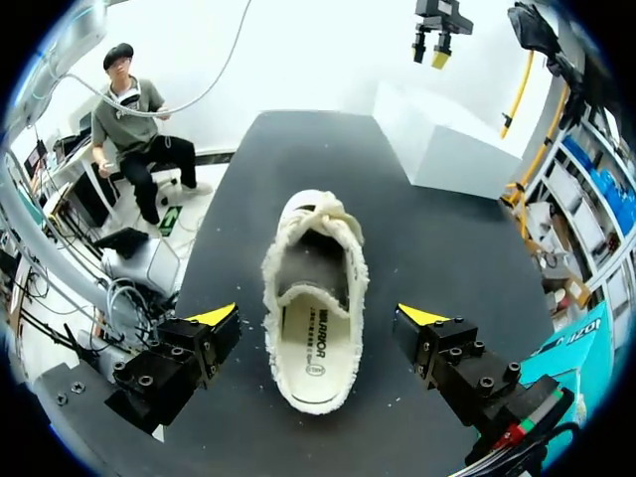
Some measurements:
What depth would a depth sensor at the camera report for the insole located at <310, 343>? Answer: About 18.0 cm.
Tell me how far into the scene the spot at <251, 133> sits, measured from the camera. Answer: About 48.8 cm.
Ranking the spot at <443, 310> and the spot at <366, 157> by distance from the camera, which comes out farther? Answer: The spot at <366, 157>.
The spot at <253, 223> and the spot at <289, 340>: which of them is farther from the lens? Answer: The spot at <253, 223>.
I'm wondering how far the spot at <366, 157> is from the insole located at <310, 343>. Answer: About 39.1 cm.
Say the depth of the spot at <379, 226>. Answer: About 31.4 cm.
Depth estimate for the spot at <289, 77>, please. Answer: About 114.7 cm.
